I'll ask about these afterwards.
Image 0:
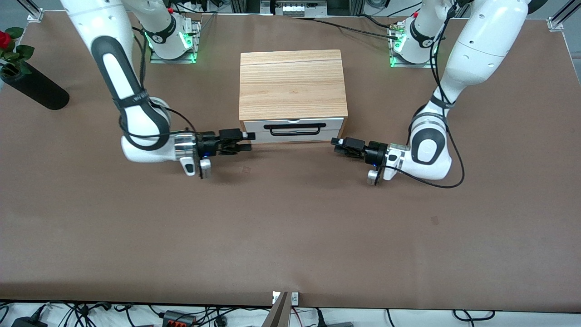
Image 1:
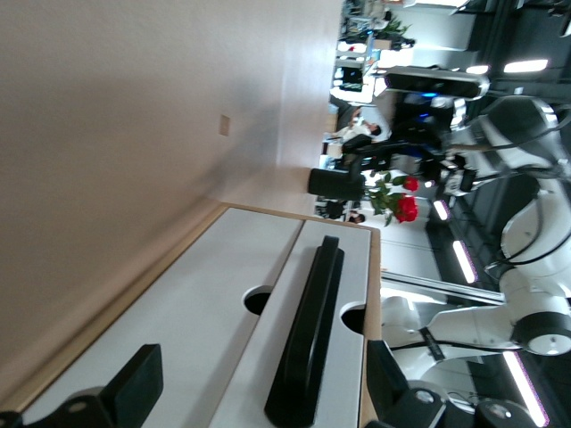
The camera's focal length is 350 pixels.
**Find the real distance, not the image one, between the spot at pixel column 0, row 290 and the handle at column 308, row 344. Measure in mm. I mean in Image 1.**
170 millimeters

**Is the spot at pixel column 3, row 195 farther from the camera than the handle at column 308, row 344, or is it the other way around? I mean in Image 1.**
the handle at column 308, row 344

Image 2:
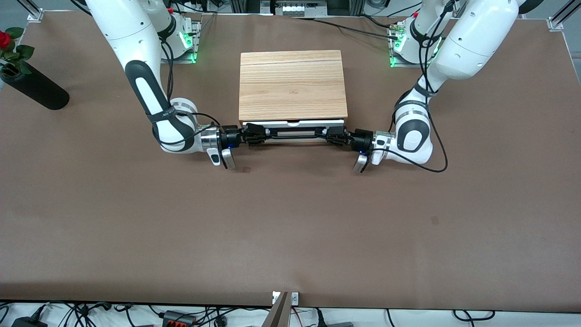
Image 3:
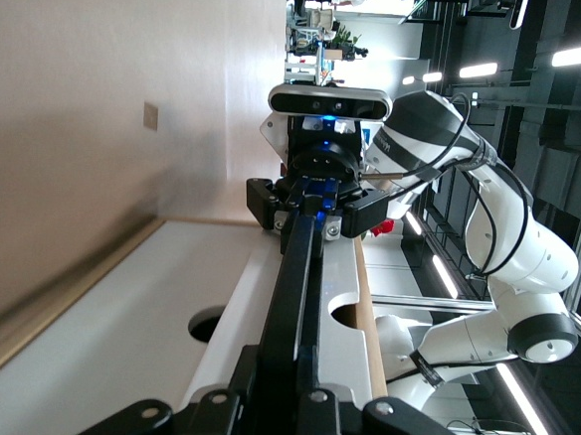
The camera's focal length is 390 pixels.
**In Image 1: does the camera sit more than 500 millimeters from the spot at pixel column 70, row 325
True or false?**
false

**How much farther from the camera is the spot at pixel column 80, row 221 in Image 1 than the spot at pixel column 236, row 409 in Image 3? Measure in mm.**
107 millimeters

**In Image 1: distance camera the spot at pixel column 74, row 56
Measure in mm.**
193 millimeters

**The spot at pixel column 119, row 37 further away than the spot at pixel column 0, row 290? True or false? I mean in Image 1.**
true

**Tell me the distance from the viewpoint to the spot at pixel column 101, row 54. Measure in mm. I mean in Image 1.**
212 millimeters

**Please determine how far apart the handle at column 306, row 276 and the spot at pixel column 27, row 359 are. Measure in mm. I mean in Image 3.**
155 millimeters

